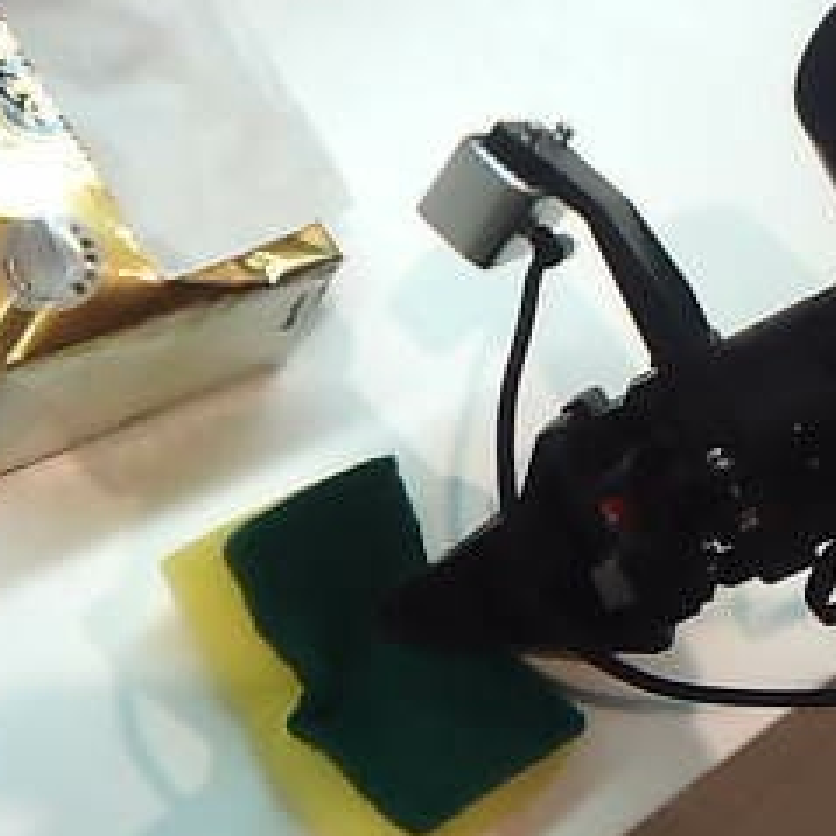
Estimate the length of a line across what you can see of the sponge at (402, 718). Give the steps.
True size ≈ 10.4 cm
Edge pixels: (252, 514), (485, 830)
Size in the image = √((485 − 252)² + (830 − 514)²) = 393 px
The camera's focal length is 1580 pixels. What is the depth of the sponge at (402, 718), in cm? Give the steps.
Distance = focal length × true size ÷ size in the image = 1580 × 10.4 ÷ 393 = 41.8 cm
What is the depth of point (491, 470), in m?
0.468
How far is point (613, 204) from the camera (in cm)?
37.2
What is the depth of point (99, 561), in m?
0.405
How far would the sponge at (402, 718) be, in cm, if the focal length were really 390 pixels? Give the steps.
Distance = focal length × true size ÷ size in the image = 390 × 10.4 ÷ 393 = 10.3 cm
